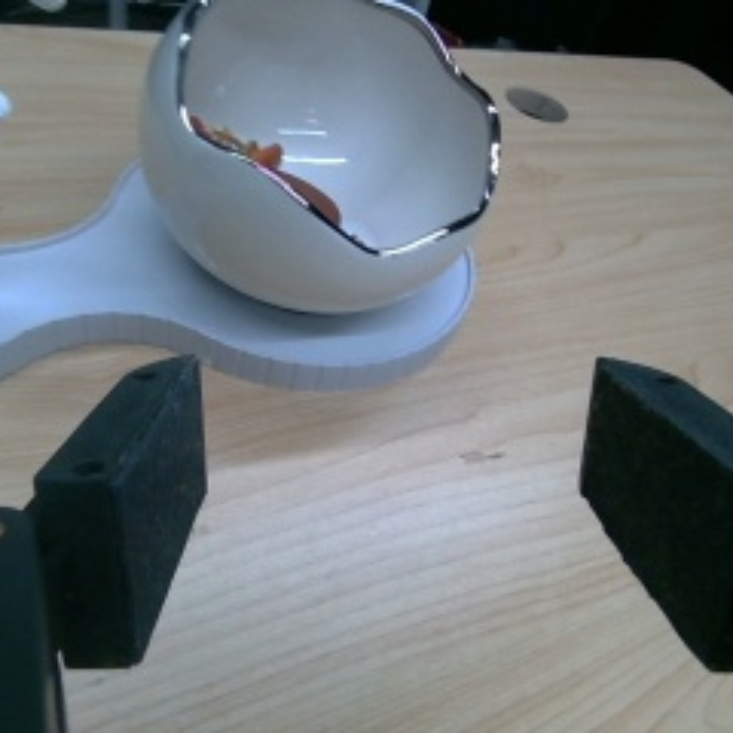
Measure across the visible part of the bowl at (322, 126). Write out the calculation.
Physical size ~ 13.3 cm
Edge pixels: (142, 157), (496, 157)
Size in pixels = 496 - 142 = 354 px
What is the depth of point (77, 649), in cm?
7.3
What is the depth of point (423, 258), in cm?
22.5
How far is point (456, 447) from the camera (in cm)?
25.8
